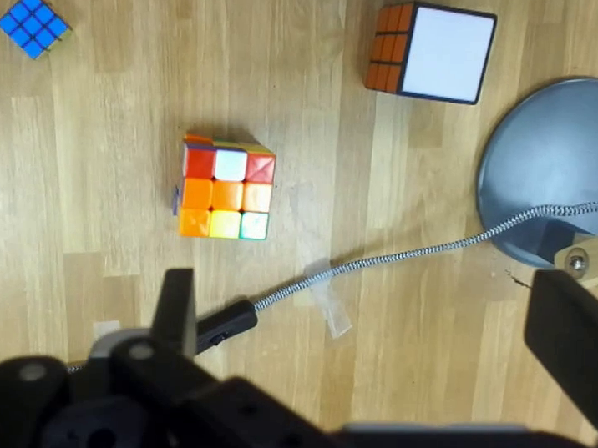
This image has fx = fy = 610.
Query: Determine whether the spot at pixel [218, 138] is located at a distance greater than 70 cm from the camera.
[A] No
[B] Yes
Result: A
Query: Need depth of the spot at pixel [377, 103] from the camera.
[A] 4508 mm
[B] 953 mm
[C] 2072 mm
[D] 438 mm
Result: D
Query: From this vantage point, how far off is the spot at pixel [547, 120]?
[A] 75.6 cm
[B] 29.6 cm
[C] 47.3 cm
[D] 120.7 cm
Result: C
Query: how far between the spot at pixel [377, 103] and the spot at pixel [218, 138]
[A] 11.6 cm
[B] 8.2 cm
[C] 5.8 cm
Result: A
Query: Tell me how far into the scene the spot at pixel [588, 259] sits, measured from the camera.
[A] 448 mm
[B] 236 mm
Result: A
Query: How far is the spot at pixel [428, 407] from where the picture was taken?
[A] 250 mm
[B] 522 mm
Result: B
